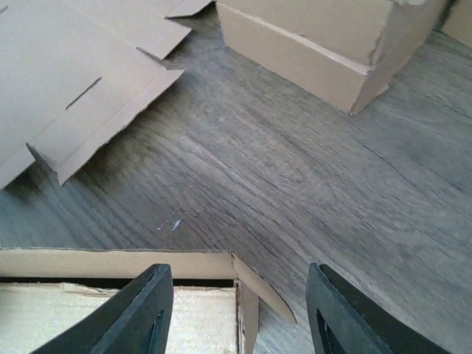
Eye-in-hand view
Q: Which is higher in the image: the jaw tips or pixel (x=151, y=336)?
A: The jaw tips
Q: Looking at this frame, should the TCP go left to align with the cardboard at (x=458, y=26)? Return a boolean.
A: False
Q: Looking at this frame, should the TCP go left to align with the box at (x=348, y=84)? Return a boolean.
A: False
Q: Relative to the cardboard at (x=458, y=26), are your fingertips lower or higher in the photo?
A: Lower
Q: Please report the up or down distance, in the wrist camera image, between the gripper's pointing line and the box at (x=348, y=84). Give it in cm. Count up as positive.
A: 3.7
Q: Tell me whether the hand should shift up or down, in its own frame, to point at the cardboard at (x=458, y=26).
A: up
